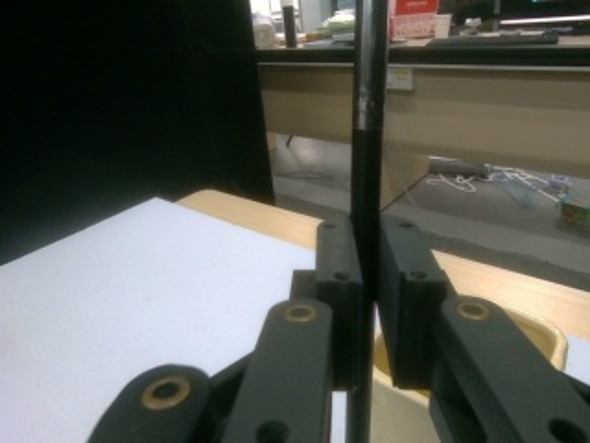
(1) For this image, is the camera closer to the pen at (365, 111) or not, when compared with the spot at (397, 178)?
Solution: Yes
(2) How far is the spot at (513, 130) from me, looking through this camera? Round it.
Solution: 1.3 metres
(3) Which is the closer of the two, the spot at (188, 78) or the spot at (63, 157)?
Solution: The spot at (63, 157)
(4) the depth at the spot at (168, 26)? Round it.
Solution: 1.3 metres
